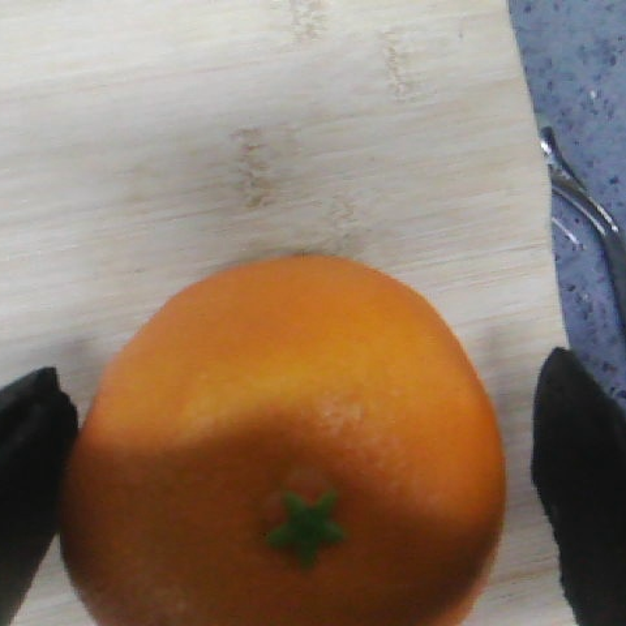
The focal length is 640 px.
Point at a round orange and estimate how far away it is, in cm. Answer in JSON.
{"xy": [294, 385], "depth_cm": 8.8}
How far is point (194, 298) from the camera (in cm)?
10.3
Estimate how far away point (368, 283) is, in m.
0.103
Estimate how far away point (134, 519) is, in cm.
8.7
